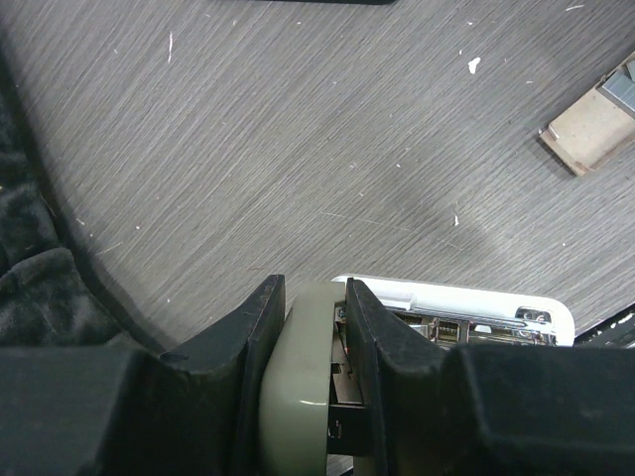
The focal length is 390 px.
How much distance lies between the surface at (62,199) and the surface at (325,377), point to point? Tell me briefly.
It comes to 392 mm.
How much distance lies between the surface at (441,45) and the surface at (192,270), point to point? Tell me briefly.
It comes to 267 mm.
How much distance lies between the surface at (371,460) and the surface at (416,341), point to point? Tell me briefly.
It comes to 26 mm.
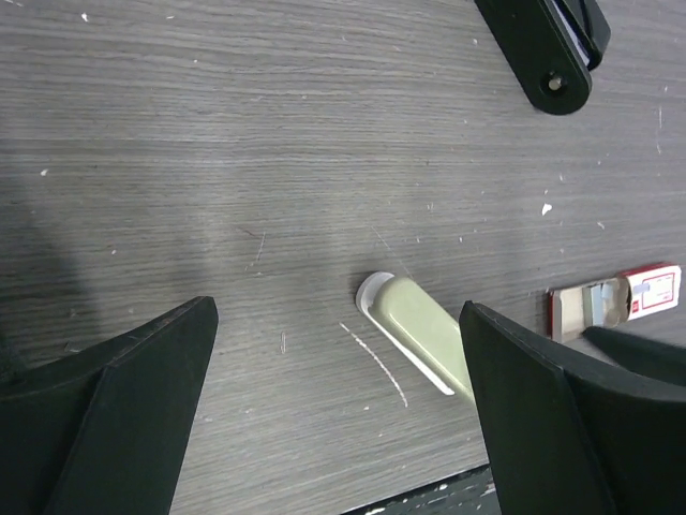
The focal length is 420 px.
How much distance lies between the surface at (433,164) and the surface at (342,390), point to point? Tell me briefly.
It comes to 154 mm.
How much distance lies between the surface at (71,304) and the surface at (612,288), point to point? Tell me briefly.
It comes to 385 mm.
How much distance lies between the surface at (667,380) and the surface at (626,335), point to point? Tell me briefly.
It comes to 26 mm.
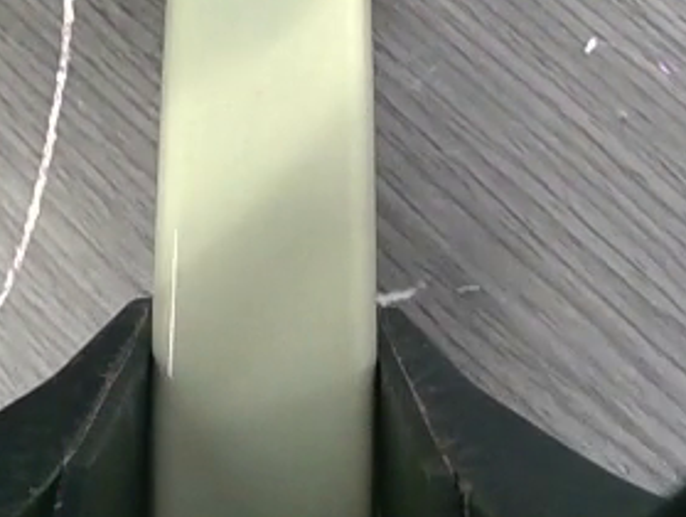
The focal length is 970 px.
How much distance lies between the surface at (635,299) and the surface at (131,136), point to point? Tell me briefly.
It comes to 95 mm.
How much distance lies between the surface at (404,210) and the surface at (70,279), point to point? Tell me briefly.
It comes to 62 mm.
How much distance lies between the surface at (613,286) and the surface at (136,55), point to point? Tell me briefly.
It comes to 96 mm.
